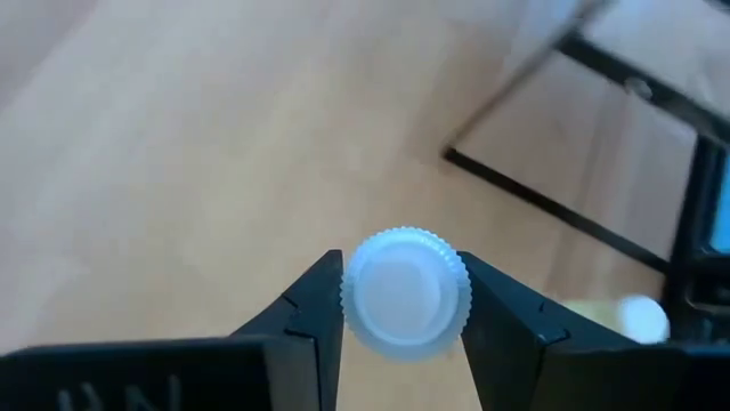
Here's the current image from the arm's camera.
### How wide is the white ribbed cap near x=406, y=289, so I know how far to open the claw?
0.031 m

